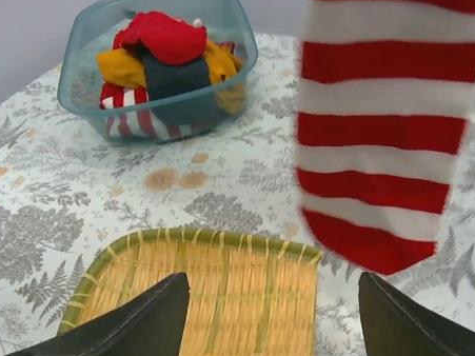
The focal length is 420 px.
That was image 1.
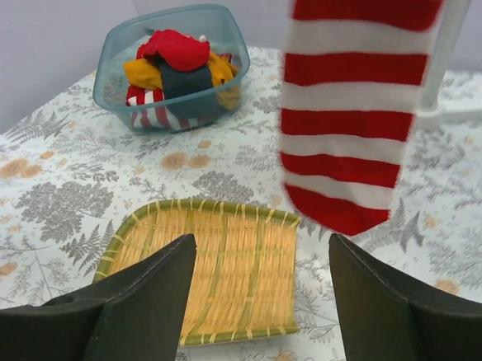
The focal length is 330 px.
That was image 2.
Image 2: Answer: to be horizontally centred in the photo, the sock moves left.
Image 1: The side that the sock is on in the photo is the right.
